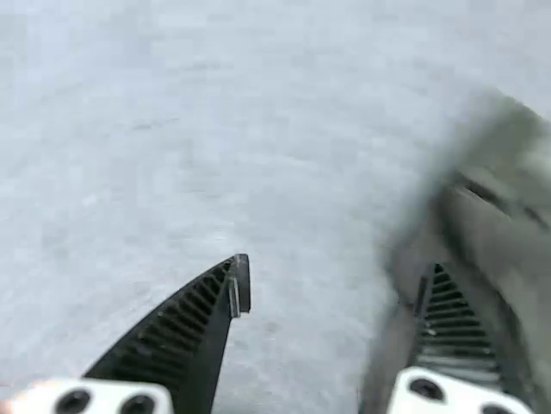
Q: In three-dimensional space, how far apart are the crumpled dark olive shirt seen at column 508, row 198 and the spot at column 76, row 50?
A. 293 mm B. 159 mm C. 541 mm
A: A
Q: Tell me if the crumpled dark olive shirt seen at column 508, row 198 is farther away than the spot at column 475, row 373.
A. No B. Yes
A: B
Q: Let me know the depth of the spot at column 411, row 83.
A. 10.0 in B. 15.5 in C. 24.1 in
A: A
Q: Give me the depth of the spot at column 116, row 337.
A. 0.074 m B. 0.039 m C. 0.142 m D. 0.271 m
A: D
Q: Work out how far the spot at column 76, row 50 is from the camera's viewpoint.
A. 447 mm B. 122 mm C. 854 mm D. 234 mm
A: D
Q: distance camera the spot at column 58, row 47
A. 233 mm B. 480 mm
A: A
